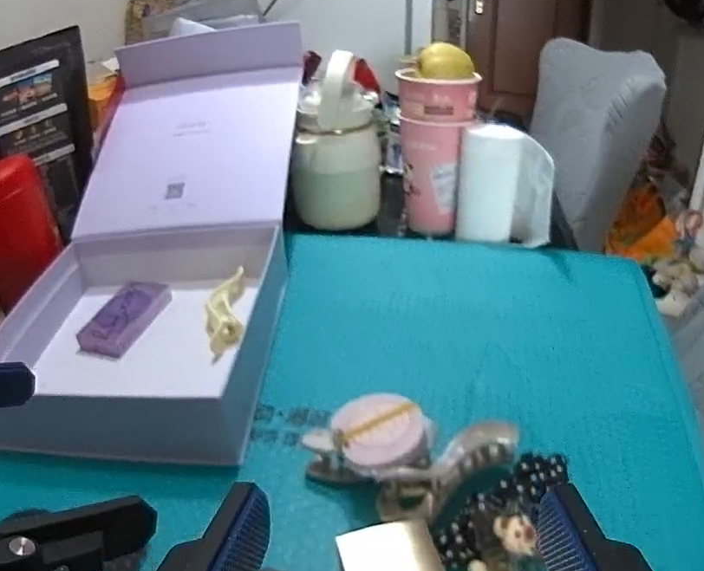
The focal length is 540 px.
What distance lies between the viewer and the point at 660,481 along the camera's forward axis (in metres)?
0.279

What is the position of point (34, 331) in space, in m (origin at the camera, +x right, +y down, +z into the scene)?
(-0.284, 0.032, 0.415)

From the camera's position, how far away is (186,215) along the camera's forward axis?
48.5 centimetres

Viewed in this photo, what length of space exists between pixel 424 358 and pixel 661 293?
166.8 centimetres

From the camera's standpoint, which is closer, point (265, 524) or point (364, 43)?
point (265, 524)

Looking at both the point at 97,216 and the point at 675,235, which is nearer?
the point at 97,216

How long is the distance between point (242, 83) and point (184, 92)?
7.0 centimetres

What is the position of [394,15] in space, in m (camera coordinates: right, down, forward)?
(0.078, -0.591, 1.054)

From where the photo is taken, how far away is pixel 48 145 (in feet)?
1.708

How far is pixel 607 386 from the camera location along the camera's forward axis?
13.96 inches

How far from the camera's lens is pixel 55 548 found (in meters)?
0.109

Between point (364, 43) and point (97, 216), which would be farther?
point (364, 43)

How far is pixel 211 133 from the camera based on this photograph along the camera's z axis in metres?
0.533

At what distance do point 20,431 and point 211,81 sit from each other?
1.401 ft

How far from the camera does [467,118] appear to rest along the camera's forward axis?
0.512m

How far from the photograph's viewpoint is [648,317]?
415mm

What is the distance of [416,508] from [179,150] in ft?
1.390
